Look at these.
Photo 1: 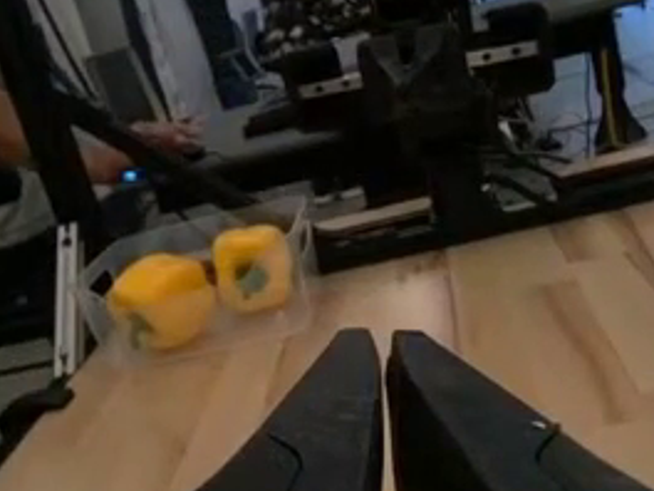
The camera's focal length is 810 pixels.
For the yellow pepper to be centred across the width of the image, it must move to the right.
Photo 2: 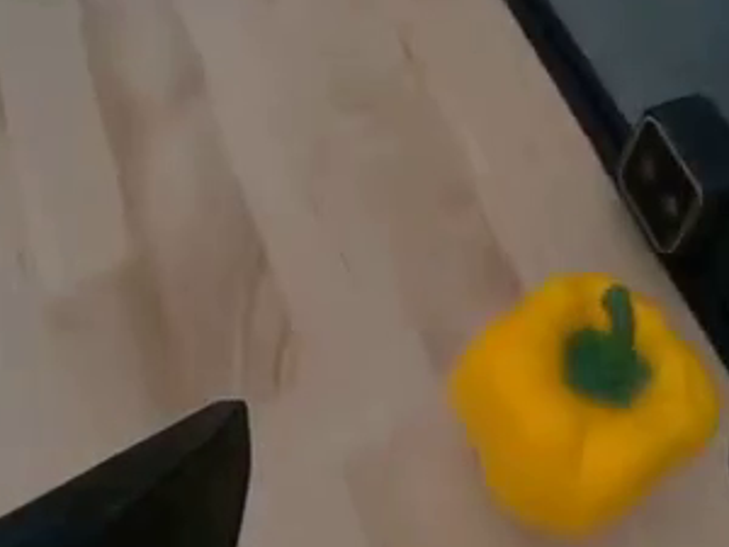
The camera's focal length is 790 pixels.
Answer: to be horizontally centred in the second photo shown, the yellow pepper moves left.
